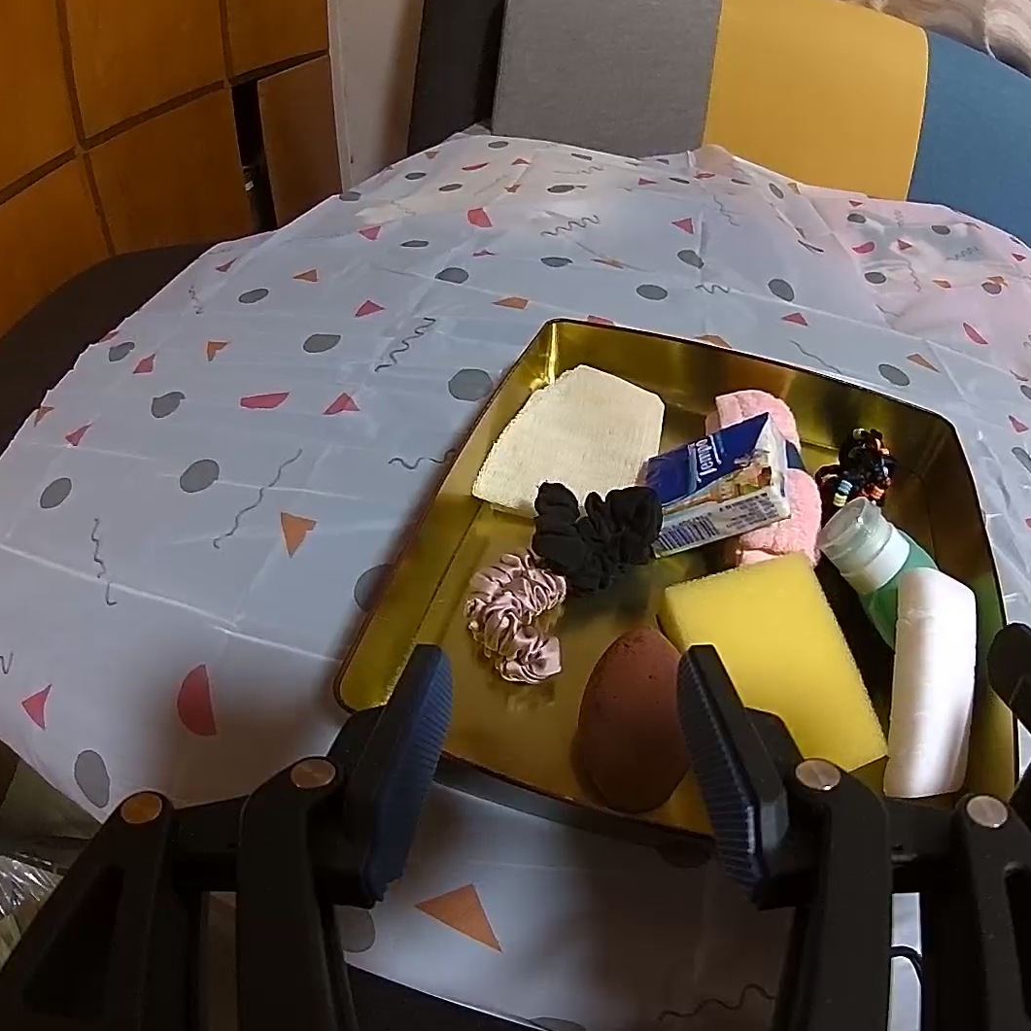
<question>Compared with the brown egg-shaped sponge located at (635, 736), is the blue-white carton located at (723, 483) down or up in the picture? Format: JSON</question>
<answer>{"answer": "up"}</answer>
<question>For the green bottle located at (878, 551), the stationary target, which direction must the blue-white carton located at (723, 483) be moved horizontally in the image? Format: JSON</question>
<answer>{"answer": "right"}</answer>
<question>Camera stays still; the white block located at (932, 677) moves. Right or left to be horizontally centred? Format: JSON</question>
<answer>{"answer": "left"}</answer>
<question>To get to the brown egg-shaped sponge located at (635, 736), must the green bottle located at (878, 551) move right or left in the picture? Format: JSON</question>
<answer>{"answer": "left"}</answer>
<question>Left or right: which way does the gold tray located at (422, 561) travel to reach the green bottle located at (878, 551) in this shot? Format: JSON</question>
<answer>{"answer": "right"}</answer>
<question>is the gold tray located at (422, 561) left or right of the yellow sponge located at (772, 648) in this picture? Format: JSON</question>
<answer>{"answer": "left"}</answer>
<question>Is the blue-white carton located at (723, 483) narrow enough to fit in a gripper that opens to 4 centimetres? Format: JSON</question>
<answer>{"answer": false}</answer>
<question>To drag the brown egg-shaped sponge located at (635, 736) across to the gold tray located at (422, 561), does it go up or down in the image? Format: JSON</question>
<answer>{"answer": "up"}</answer>
